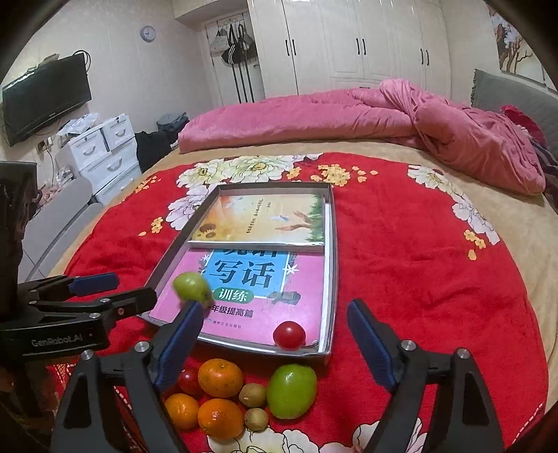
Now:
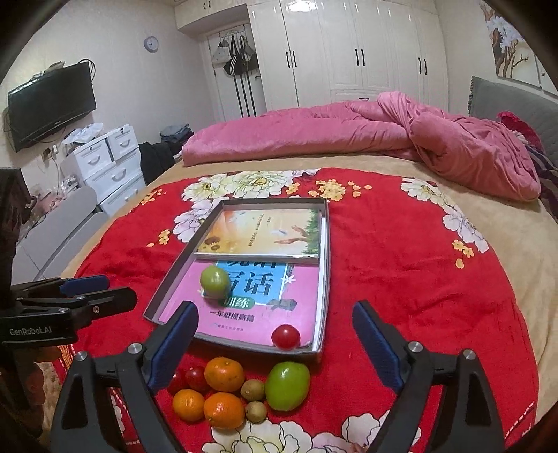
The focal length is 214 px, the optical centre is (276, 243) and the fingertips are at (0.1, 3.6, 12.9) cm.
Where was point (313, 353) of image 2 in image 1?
[320, 354]
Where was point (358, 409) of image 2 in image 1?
[370, 416]
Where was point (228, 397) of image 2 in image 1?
[224, 404]
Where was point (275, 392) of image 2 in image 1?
[278, 398]
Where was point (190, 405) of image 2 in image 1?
[183, 411]
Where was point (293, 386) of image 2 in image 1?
[298, 392]
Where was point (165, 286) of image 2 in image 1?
[157, 277]
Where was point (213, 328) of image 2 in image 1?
[208, 324]
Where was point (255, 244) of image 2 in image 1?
[254, 230]
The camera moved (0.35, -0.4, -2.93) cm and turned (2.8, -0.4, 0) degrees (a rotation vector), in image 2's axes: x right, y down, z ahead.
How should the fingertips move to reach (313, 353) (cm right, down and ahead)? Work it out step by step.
Match in image 1: (320, 354)
Lens distortion: noticeable, but triangulation still works here
Corrected for the turn = (320, 354) rotated by (-2.8, 0.4, 0) degrees = (323, 368)
Disparity in y = 368 - 353 = 15 px
Pixels from centre = 368 - 243 = 125 px
Depth = (focal length * move down - pixels from centre * move ahead) / disparity = (214 * (-0.4) - 125 * (-2.93)) / 15 = (-85.6 - (-366.25)) / 15 = 280.65 / 15 = 18.7 cm
Right of the camera ≈ 3.6 cm
Down from the camera ≈ 10.7 cm
From the fingertips = (right, down, depth) - fingertips = (3.6, 10.7, 18.7) - (0.1, 3.6, 12.9) = (3.5, 7.1, 5.8) cm
Between the fingers? no
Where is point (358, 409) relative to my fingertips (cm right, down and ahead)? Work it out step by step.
Match in image 1: (370, 416)
Lens distortion: too large to triangulate
Depth ≈ 14.6 cm
Right of the camera ≈ 7.8 cm
Down from the camera ≈ 15.7 cm
From the fingertips = (right, down, depth) - fingertips = (7.8, 15.7, 14.6) - (0.1, 3.6, 12.9) = (7.7, 12.1, 1.7) cm
Between the fingers? no
